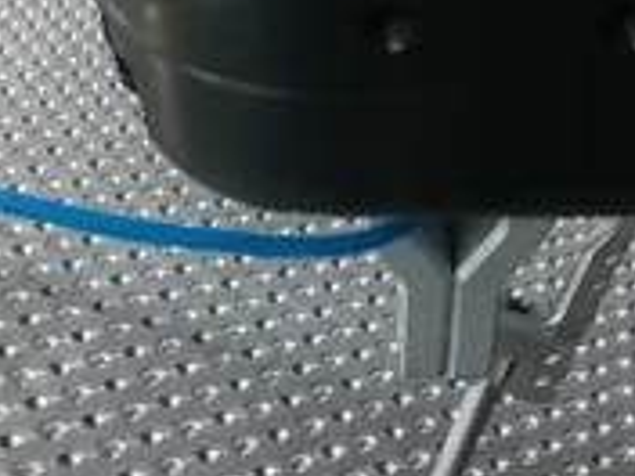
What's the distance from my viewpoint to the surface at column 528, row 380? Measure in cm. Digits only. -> 26.0
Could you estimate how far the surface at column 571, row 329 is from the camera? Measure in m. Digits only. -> 0.255
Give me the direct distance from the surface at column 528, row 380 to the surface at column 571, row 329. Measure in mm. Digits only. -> 16
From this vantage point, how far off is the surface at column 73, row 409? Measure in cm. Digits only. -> 37.3
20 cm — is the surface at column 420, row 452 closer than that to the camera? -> no
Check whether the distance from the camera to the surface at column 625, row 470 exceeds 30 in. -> no
